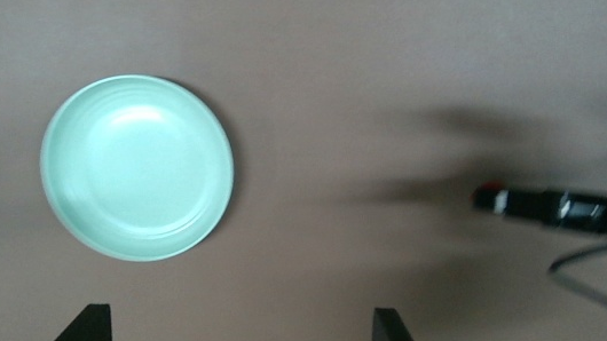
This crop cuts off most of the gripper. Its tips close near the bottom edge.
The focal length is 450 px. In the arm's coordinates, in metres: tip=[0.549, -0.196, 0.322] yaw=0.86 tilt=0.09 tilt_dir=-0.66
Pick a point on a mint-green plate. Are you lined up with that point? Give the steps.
Mint-green plate: at (138, 160)
Where the gripper would land: (259, 169)
Offset right in the image: about -0.131 m
Offset up in the image: about 0.013 m
Image right, in the arm's axes = (cos(yaw), sin(yaw)) = (cos(0.86), sin(0.86)) = (0.652, 0.758)
Image up, in the arm's axes = (-sin(yaw), cos(yaw)) = (-0.758, 0.652)
Move = offset right * image right + offset up * image up = -0.131 * (0.652, 0.758) + 0.013 * (-0.758, 0.652) = (-0.095, -0.091) m
Target = tip + move = (0.549, -0.196) + (-0.095, -0.091) = (0.454, -0.287) m
Length of the move = sqrt((-0.095)^2 + (-0.091)^2) = 0.132 m
Lined up (within 0.02 m)? 0.132 >= 0.02, so no
